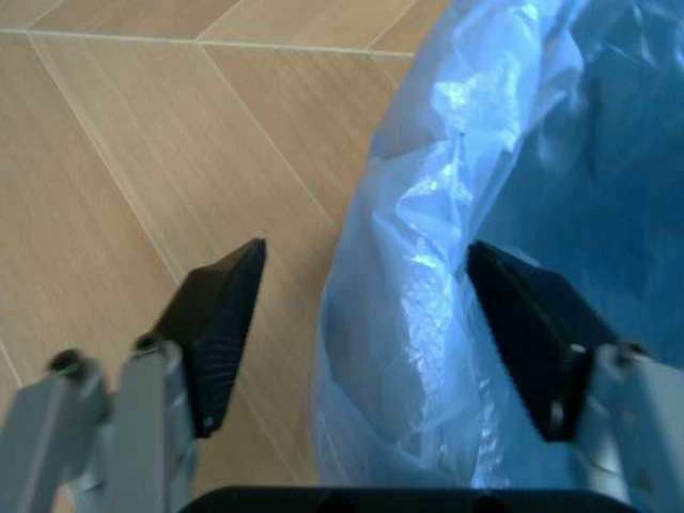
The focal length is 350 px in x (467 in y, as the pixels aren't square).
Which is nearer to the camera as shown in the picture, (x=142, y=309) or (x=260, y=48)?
(x=142, y=309)

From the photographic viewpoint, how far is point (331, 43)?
1.222ft

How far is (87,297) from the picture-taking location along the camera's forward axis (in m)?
0.30

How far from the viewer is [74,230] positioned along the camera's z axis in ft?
1.02

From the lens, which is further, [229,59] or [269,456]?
[229,59]

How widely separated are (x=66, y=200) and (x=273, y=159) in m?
0.19

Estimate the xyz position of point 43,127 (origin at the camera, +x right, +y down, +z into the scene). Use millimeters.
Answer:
(-290, -96, 335)

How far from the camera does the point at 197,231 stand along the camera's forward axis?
0.32 m

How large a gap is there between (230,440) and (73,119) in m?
0.28

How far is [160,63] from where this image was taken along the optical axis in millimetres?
358

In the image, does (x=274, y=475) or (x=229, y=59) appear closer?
(x=274, y=475)

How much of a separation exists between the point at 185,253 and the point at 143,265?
3.7 cm

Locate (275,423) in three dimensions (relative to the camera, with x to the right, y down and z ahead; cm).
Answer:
(-5.2, 10.0, 27.8)

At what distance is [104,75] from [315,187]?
0.24 meters

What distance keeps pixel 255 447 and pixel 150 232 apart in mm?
174

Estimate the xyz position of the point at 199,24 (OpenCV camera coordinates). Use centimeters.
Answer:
(-15.2, -19.1, 37.3)

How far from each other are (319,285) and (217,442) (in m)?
0.13

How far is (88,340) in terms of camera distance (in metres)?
0.29

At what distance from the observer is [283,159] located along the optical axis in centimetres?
33.9

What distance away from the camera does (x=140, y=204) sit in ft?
1.05

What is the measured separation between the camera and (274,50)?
368 mm
